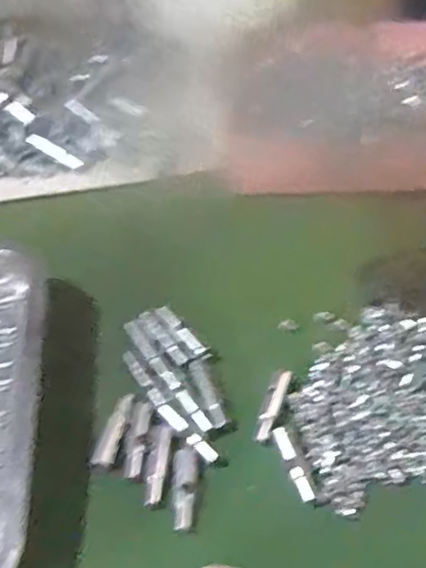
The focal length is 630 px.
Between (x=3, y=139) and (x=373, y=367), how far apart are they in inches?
14.39

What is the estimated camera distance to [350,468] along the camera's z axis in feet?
1.172

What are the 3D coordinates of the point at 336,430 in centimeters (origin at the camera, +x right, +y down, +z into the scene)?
(7.6, 9.1, 37.4)

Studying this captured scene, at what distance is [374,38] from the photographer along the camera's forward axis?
559 mm

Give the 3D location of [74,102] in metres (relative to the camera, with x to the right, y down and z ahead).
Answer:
(-0.113, -0.145, 0.583)

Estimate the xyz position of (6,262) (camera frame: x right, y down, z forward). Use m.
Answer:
(-0.137, -0.010, 0.452)

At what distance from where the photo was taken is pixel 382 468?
35.5cm

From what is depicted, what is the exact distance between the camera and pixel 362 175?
48.7 cm

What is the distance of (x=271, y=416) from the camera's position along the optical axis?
385 mm

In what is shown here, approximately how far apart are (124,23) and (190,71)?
91 millimetres

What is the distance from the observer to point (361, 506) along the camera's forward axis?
0.344 meters

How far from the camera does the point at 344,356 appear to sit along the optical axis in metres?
0.405

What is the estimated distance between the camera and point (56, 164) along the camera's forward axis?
0.557 meters

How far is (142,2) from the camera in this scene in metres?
0.652

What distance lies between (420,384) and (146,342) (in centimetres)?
18.4
